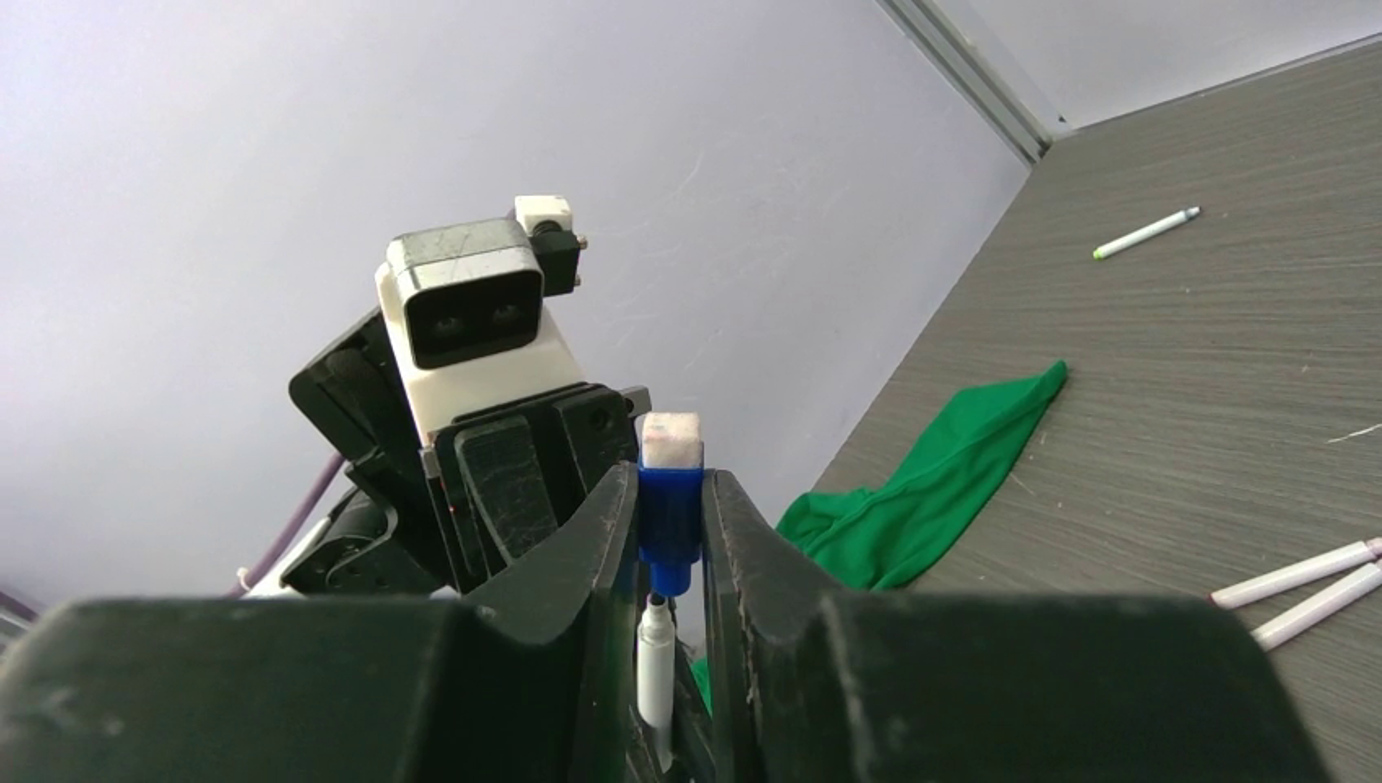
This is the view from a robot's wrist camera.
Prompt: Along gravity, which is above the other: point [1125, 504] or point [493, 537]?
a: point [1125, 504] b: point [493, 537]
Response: b

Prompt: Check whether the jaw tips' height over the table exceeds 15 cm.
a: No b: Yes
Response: b

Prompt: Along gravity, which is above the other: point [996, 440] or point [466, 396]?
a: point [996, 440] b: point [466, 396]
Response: b

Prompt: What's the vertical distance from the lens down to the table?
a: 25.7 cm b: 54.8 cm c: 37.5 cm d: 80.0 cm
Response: c

